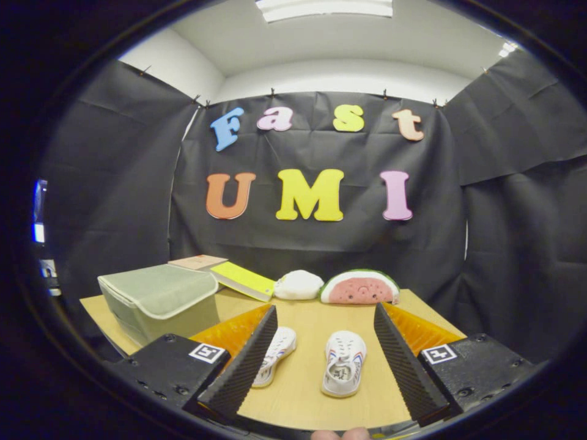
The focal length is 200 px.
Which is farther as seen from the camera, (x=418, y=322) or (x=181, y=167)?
(x=181, y=167)

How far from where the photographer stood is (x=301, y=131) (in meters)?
1.031

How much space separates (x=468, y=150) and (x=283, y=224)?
1143 millimetres

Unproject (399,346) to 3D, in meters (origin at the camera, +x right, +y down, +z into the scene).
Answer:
(0.054, 0.081, 0.073)

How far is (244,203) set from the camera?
1056 mm

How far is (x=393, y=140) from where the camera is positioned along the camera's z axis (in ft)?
2.973

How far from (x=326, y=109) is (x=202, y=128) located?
2.981ft

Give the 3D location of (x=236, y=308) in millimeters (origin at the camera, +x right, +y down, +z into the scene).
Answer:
(-192, 314, 547)

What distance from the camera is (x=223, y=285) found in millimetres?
725

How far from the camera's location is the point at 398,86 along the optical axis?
37.03 inches

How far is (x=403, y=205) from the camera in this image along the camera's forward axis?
87.6 cm

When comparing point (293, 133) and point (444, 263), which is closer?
point (444, 263)

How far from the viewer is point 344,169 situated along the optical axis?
0.963m

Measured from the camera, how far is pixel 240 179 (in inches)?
42.56

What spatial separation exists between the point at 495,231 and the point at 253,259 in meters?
1.249

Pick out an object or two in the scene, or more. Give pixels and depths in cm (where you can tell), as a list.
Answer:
- ceiling light panel (323, 7)
- yellow-green book (244, 280): 70.2 cm
- white plush (298, 285): 65.8 cm
- tan book (197, 262): 75.7 cm
- pale green storage box (159, 300)
- light wooden table (311, 391)

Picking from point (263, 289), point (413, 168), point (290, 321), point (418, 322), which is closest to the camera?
point (418, 322)

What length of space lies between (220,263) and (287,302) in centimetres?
34.9
